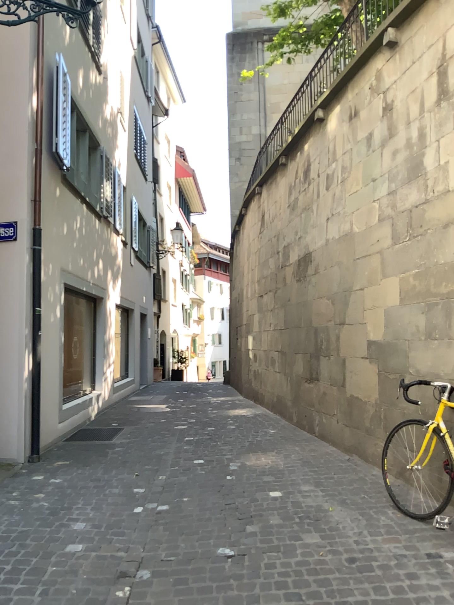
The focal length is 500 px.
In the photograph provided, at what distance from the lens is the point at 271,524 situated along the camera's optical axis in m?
3.45

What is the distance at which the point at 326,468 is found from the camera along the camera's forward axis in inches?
184

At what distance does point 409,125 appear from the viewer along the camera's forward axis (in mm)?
4355

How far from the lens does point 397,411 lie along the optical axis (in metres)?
4.36

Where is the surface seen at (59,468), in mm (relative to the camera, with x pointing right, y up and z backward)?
(-1634, -1619, -4875)

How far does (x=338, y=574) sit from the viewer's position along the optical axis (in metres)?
2.73

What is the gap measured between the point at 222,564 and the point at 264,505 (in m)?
0.96

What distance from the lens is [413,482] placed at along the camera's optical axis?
3717mm

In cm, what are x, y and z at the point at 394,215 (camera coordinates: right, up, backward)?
(149, 77, -450)

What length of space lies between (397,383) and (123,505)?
8.17ft

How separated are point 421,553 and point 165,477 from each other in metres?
2.39

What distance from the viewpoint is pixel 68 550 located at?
10.2 ft

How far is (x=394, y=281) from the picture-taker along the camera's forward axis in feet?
14.5

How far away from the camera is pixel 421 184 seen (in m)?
4.10

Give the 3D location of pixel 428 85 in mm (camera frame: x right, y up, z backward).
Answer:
(1612, 1739, -4059)
